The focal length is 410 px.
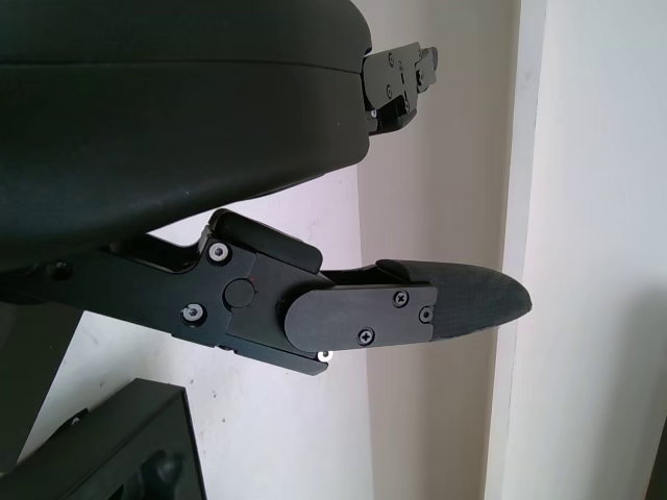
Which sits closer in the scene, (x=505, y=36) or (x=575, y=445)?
(x=505, y=36)

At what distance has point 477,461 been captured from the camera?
63.0 cm

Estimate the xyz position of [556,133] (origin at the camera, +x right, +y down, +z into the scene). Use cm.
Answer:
(24.9, -12.6, 45.3)

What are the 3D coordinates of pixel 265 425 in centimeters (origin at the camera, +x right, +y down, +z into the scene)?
(-6.0, 15.8, 35.9)

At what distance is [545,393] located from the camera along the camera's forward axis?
0.583 metres

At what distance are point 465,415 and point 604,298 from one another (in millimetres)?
253

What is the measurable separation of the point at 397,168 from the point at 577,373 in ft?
1.253

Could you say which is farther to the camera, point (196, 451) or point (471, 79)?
point (471, 79)

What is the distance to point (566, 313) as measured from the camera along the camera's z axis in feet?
1.740

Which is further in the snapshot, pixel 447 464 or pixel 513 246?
pixel 447 464

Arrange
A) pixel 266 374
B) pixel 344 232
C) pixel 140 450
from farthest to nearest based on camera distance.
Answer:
pixel 344 232 > pixel 266 374 > pixel 140 450

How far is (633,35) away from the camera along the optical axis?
40.8 cm

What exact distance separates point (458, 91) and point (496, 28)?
0.068m

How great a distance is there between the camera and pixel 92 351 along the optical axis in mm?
206

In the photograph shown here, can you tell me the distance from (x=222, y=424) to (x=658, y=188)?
1.679 ft

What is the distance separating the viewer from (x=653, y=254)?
1.582 ft

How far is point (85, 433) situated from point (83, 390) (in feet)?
0.078

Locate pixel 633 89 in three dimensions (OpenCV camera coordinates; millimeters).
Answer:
(315, -165, 424)

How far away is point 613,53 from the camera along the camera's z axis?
0.416 meters

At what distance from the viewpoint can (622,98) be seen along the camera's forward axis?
42.8 centimetres

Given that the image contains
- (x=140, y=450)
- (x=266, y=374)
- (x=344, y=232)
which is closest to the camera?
(x=140, y=450)

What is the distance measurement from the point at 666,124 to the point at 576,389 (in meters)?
0.359

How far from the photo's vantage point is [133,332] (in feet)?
0.748
